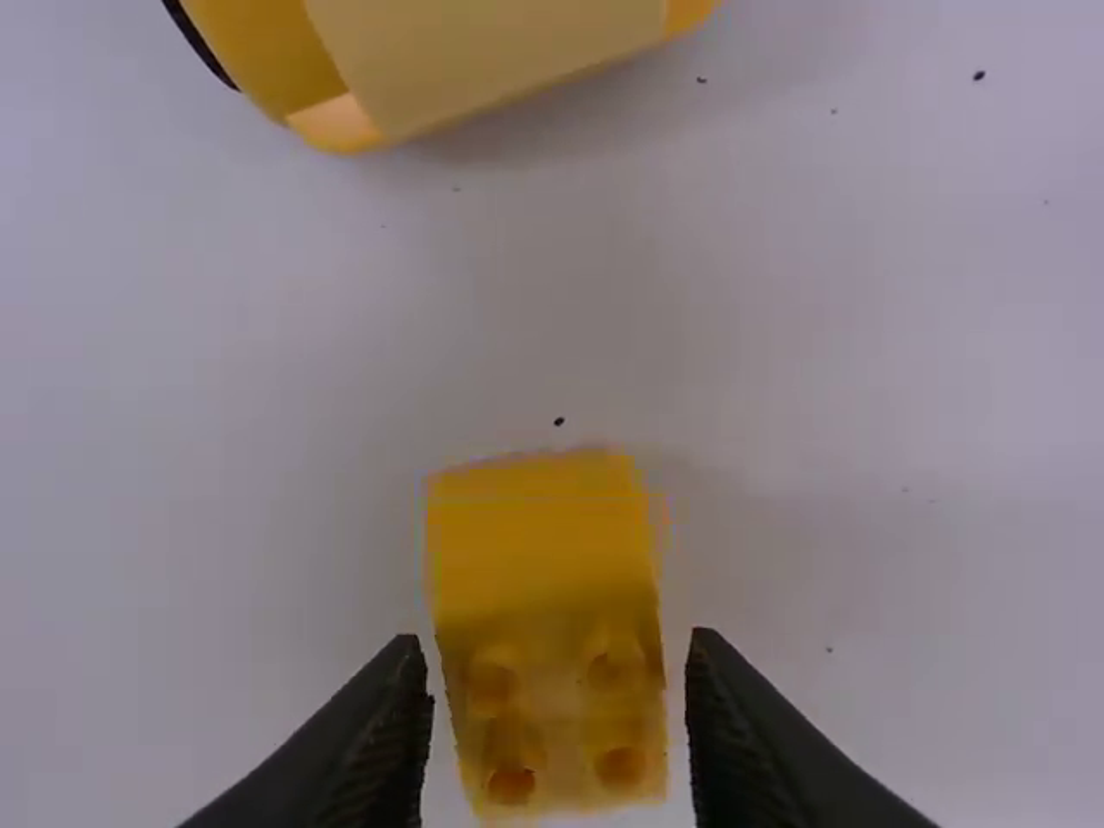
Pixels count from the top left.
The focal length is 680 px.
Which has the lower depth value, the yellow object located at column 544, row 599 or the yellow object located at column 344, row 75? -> the yellow object located at column 344, row 75
